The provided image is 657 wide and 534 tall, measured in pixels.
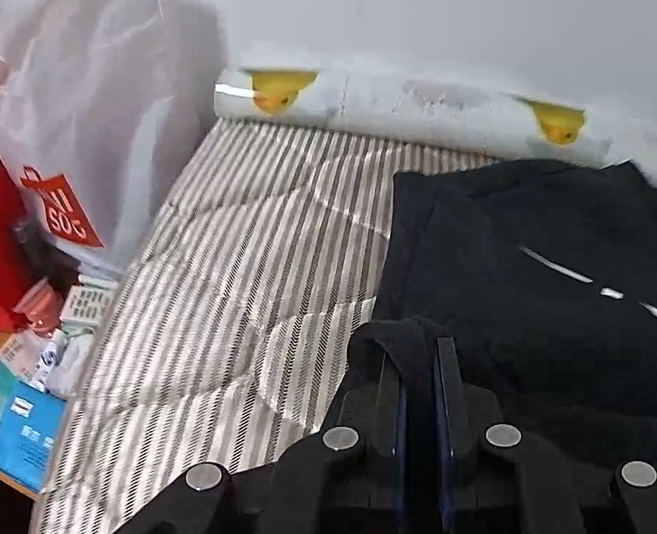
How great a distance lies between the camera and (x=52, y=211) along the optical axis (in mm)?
382

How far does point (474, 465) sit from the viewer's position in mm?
74

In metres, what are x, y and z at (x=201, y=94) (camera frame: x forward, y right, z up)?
(0.381, -0.125, 0.158)

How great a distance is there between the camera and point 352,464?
0.078m

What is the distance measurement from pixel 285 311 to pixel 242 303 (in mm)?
26

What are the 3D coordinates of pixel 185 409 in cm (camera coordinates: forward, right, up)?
(20.9, -7.5, -7.2)

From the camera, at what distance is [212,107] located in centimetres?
38.2

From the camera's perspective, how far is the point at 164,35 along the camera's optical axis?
0.325 m

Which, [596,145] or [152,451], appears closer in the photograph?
[152,451]

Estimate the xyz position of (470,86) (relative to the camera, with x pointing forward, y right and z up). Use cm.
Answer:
(35.3, 12.2, 16.1)

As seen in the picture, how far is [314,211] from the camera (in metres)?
0.301

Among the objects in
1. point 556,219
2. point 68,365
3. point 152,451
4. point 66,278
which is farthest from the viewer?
point 66,278

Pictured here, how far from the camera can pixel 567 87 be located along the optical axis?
33.7 cm

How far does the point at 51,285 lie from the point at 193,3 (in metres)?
0.332

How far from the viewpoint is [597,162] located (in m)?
0.321

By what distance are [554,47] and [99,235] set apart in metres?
0.453

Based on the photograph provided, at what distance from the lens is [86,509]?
169 millimetres

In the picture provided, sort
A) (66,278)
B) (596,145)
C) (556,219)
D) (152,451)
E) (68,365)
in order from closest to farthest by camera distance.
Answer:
(152,451) → (556,219) → (596,145) → (68,365) → (66,278)

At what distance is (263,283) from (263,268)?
0.037ft

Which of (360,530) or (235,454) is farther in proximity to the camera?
(235,454)

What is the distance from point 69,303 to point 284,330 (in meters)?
0.323

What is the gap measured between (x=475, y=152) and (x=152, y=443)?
1.041ft
